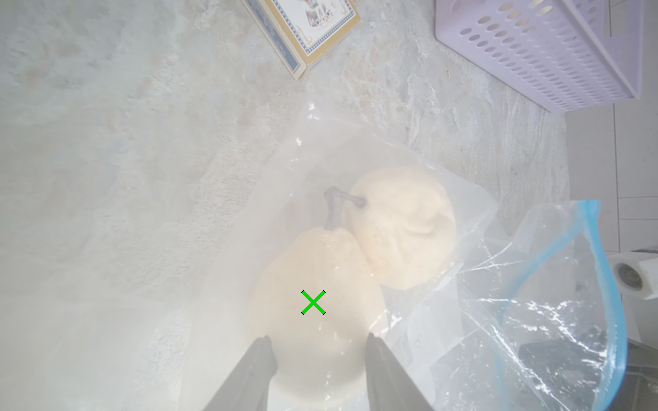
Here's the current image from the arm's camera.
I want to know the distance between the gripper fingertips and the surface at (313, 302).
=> Right now, the surface at (313, 302) is 2.0 cm from the gripper tips.
